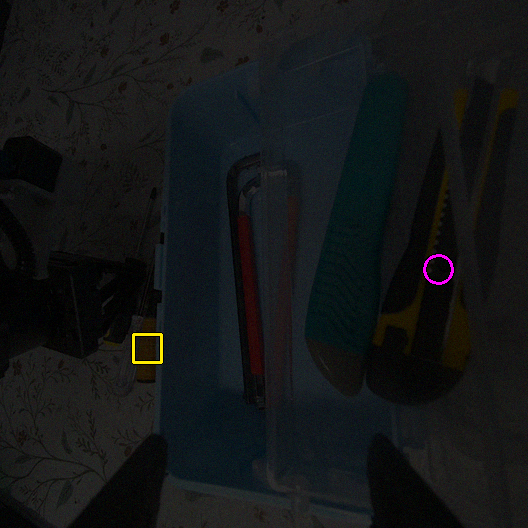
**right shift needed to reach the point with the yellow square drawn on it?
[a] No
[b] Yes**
a

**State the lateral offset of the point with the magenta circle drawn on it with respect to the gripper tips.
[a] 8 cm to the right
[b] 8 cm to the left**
a

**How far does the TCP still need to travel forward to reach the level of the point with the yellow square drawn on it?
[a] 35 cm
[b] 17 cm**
b

